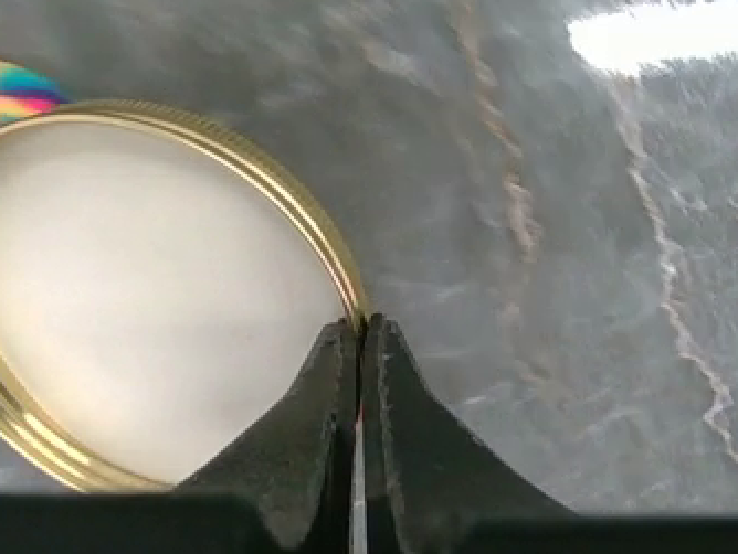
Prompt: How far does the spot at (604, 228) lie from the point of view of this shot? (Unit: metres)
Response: approx. 0.169 m

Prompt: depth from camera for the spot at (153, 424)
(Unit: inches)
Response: approx. 7.0 in

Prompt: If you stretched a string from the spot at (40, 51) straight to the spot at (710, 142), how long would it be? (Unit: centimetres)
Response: approx. 12.8 cm

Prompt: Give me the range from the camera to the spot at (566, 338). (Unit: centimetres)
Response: approx. 18.1 cm

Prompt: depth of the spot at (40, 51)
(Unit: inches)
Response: approx. 6.5 in

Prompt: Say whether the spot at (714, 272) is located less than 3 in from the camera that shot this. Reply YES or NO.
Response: NO

